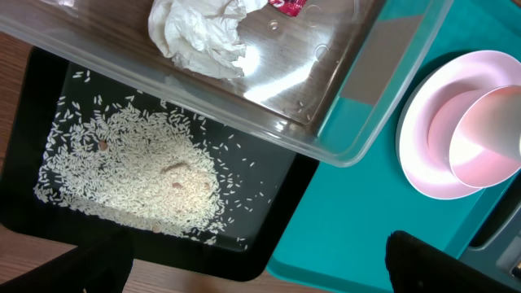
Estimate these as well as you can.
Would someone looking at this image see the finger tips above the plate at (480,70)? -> No
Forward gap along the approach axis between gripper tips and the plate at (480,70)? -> 24.5 cm
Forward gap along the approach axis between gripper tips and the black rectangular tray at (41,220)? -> 14.3 cm
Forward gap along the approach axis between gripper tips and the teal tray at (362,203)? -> 21.2 cm
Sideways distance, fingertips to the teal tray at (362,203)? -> Right 13.5 cm
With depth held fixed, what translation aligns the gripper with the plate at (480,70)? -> Right 25.7 cm, up 1.8 cm
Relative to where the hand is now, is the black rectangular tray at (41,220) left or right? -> Left
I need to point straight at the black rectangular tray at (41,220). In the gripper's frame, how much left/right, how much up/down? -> Left 23.2 cm, down 11.8 cm
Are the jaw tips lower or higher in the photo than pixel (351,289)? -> Higher
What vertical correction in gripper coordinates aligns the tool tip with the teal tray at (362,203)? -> Down 15.0 cm
